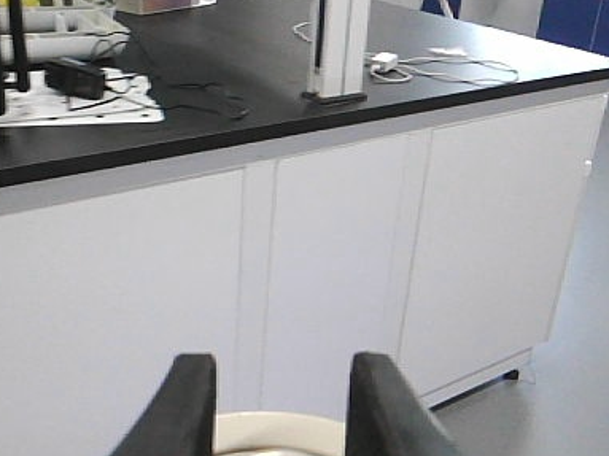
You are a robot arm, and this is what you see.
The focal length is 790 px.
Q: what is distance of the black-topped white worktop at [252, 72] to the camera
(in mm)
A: The black-topped white worktop at [252, 72] appears at a camera distance of 1411 millimeters.
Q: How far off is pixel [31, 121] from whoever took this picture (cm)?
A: The camera sees pixel [31, 121] at a depth of 108.0 centimeters.
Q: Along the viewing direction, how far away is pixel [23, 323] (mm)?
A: The z-distance from the camera to pixel [23, 323] is 1055 millimeters.
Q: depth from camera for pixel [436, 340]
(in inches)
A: The range from the camera to pixel [436, 340] is 65.5 inches.
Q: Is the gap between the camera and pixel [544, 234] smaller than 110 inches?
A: yes
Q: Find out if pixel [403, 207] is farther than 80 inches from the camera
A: no
